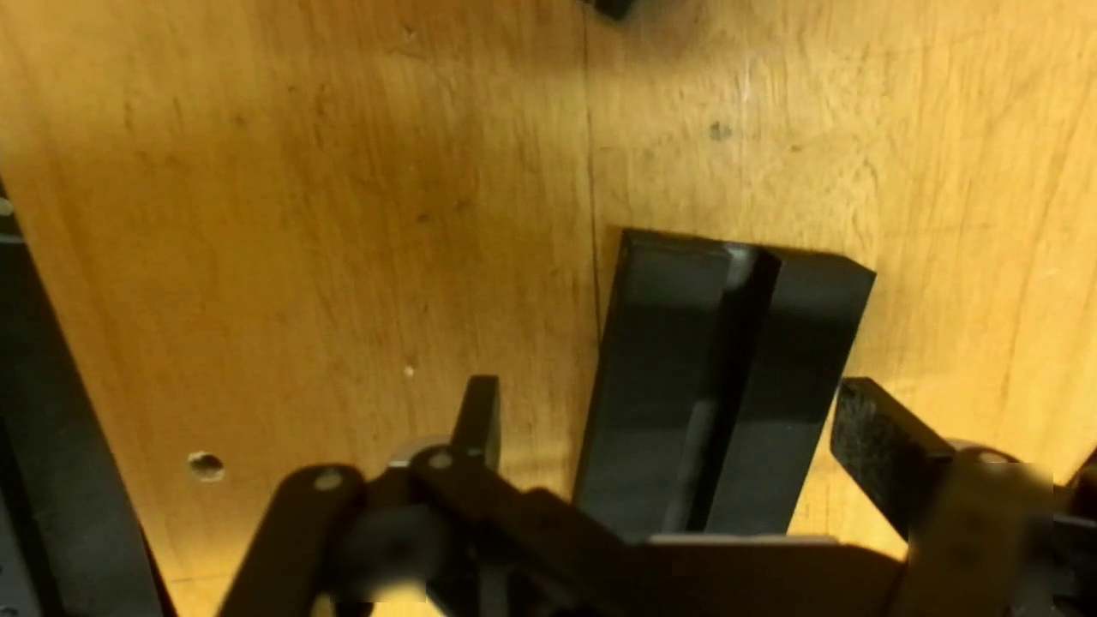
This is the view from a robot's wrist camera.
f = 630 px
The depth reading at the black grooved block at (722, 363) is 176 mm.
